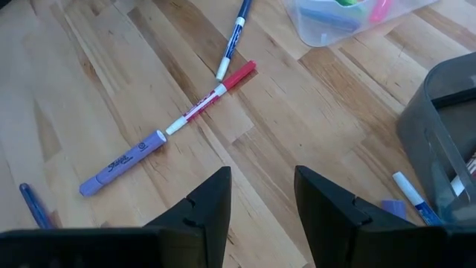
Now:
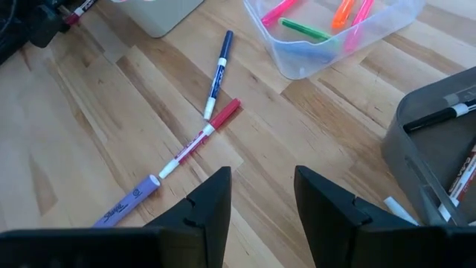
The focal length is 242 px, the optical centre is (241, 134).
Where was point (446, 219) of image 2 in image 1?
[457, 193]
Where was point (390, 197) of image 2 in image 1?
[399, 172]
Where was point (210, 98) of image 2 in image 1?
[224, 58]
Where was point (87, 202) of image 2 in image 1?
[91, 152]
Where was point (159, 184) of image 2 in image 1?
[165, 140]
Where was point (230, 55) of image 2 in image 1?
[249, 15]
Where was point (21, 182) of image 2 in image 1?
[25, 127]
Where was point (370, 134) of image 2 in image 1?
[387, 110]
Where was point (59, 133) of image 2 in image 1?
[65, 82]
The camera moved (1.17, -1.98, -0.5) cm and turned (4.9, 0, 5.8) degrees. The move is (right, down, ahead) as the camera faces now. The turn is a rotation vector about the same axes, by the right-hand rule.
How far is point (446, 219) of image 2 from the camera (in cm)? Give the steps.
Match in image 1: (457, 193)
Lens distortion: small
With the camera's turn undone = (457, 193) rotated by (-4.9, 0, -5.8) degrees = (468, 193)
Disparity in y = 193 − 219 = -26 px
Pixels from centre = 193 − 134 = 59 px
Depth = (focal length × move down − pixels from centre × move ahead) / disparity = (242 × (-1.98) − 59 × (-0.5)) / (-26) = (-479.16 − (-29.5)) / (-26) = -449.66 / (-26) = 17.3 cm
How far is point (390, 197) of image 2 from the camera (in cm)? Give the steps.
Match in image 1: (399, 172)
Lens distortion: small
With the camera's turn undone = (399, 172) rotated by (-4.9, 0, -5.8) degrees = (405, 177)
Disparity in y = 177 − 197 = -20 px
Pixels from centre = 177 − 134 = 43 px
Depth = (focal length × move down − pixels from centre × move ahead) / disparity = (242 × (-1.98) − 43 × (-0.5)) / (-20) = (-479.16 − (-21.5)) / (-20) = -457.66 / (-20) = 22.9 cm
